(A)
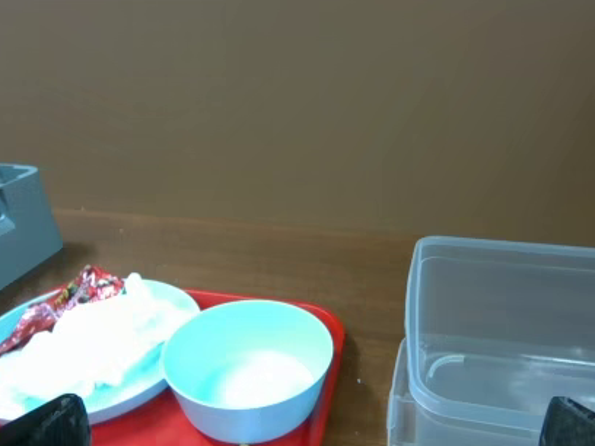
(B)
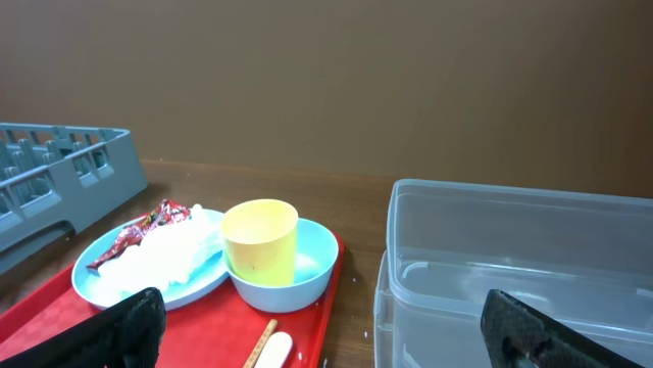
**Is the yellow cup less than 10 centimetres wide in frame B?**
yes

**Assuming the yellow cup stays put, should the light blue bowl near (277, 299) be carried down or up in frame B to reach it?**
up

